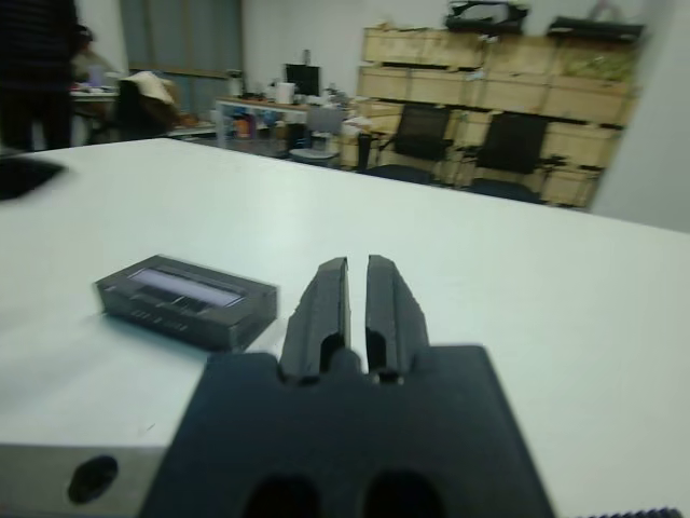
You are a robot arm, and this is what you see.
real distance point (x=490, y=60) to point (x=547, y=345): 291 centimetres
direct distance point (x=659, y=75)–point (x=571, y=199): 89 centimetres
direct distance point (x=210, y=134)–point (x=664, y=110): 483 centimetres
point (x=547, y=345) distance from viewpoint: 25 centimetres
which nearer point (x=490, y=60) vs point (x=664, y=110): point (x=664, y=110)
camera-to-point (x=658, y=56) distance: 188 centimetres
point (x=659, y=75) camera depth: 190 centimetres
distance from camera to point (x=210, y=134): 449 centimetres
